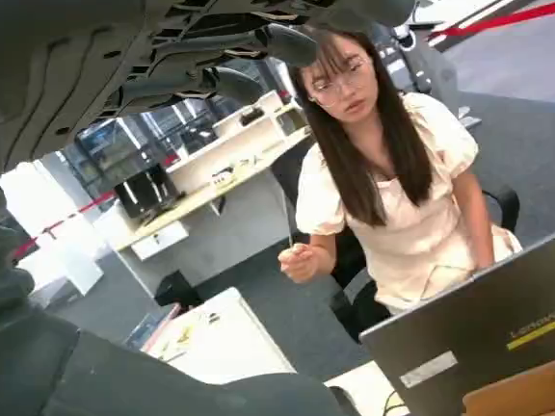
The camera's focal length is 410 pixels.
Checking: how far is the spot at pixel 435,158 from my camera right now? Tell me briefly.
Depth: 801 mm.
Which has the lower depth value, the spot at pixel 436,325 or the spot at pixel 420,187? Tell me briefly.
The nearer one is the spot at pixel 436,325.
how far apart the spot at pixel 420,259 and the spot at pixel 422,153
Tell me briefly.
I'd say 237 mm.
